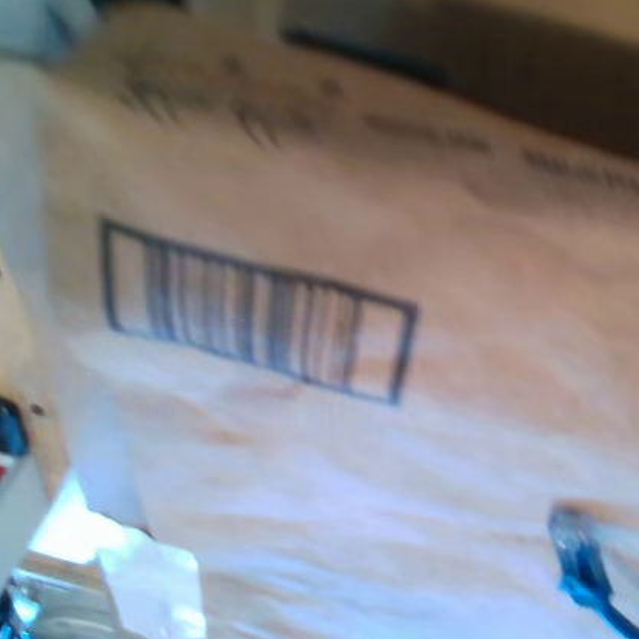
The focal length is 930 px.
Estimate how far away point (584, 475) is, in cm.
25.2
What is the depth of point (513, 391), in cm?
22.4
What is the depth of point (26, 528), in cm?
53.7
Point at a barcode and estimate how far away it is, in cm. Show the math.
Pixel: (341, 337)
Edge pixels: (101, 272), (409, 356)
Size in the image = √((409 − 101)² + (356 − 272)²) = 319 px
Physical size ≈ 7.7 cm
Depth = focal length × physical size / size in the image = 930 × 7.7 / 319 = 22.4 cm
